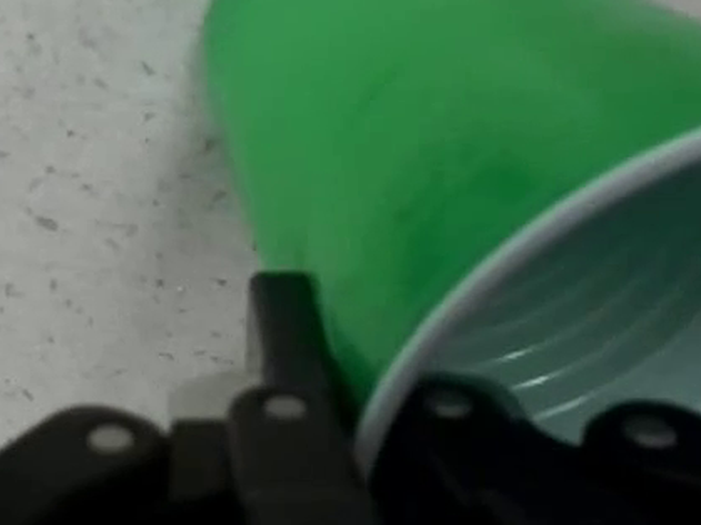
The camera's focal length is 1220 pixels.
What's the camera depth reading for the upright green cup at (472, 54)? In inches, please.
6.1 inches
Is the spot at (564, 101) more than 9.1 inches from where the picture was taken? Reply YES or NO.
NO
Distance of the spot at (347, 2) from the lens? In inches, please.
7.3 inches
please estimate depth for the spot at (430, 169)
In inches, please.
5.6 inches
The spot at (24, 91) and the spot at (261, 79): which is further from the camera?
The spot at (24, 91)
